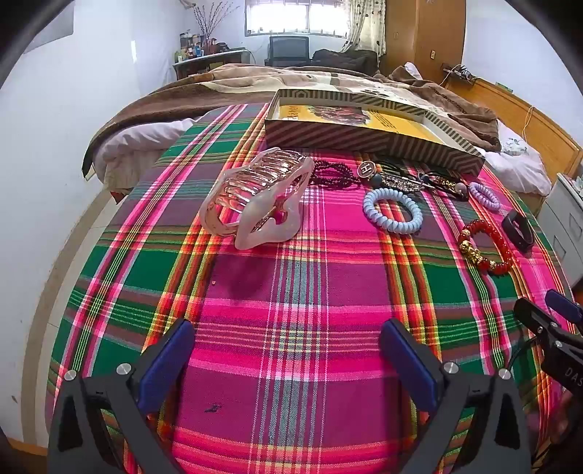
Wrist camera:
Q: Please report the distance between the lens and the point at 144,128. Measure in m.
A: approx. 0.401 meters
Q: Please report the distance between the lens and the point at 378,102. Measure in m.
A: approx. 0.362 meters
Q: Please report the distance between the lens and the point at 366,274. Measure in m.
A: approx. 0.136 meters
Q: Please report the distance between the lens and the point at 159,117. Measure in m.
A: approx. 0.419 meters
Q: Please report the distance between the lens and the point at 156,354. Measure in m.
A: approx. 0.073 meters
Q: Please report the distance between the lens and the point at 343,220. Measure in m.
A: approx. 0.165 meters
